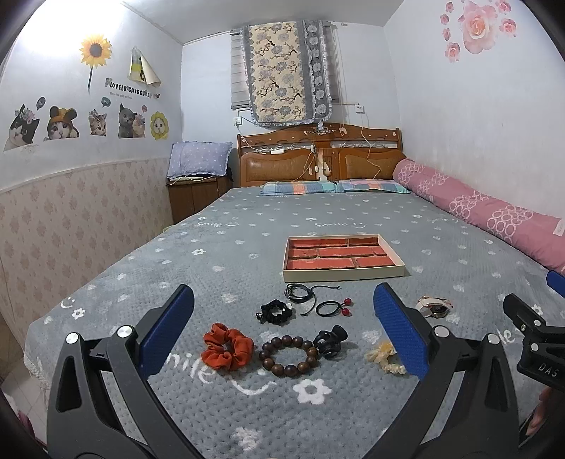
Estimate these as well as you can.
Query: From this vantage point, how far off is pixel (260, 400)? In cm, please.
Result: about 22.7 cm
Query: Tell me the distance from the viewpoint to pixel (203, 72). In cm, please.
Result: about 202.6 cm
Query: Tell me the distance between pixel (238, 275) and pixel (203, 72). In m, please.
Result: about 2.577 m
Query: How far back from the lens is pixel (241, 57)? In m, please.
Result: about 1.908 m
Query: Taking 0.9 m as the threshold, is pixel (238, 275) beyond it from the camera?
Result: no
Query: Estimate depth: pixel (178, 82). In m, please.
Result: about 2.016 m
